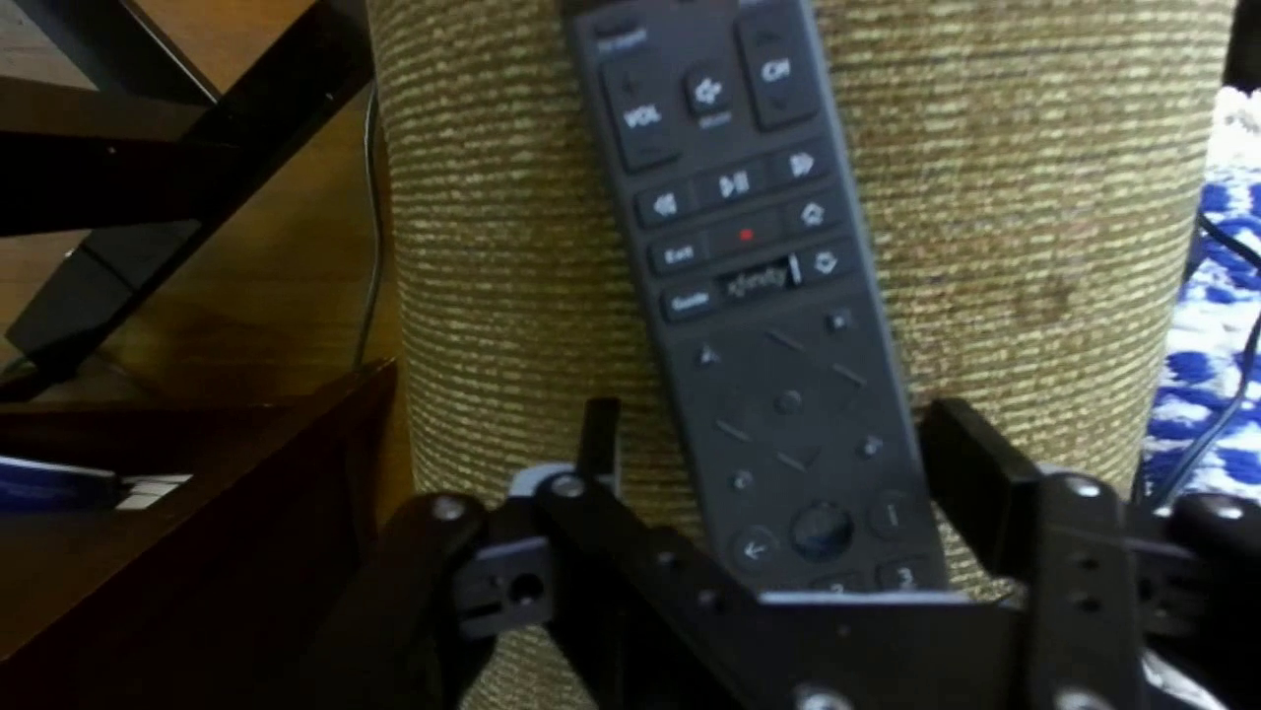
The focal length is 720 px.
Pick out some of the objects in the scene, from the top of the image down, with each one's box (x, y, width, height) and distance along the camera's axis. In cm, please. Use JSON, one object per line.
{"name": "black remote control", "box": [563, 0, 384, 592], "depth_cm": 13.2}
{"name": "black metal stand", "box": [0, 0, 372, 387], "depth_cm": 63.4}
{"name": "blue and white rug", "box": [1141, 89, 120, 413], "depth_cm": 29.5}
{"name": "blue book", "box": [0, 457, 122, 57], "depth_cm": 67.0}

